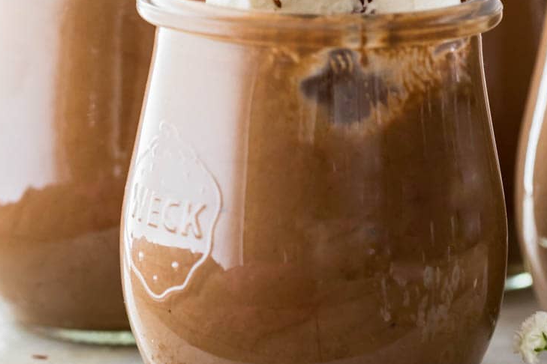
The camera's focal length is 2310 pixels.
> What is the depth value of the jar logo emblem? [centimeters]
42.1cm
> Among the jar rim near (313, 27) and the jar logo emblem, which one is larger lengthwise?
the jar rim
